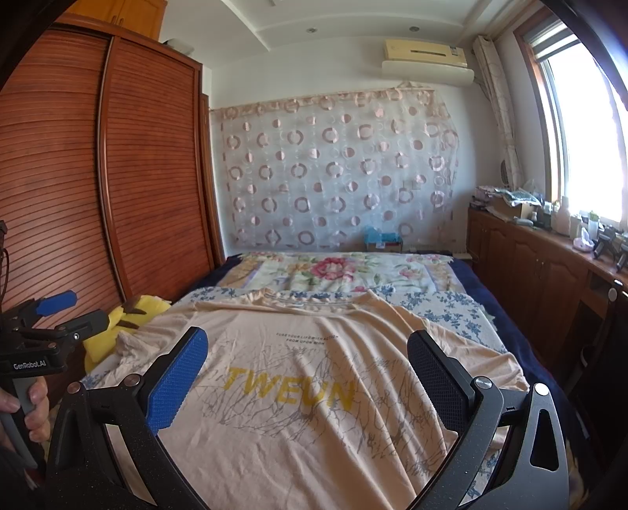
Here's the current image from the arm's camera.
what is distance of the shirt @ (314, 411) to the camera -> From the viewpoint of this photo, the shirt @ (314, 411) is 0.8 ft away.
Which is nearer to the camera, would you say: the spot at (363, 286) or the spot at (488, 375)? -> For the spot at (363, 286) versus the spot at (488, 375), closer to the camera is the spot at (488, 375).
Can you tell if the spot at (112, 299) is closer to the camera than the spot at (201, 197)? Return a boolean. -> True
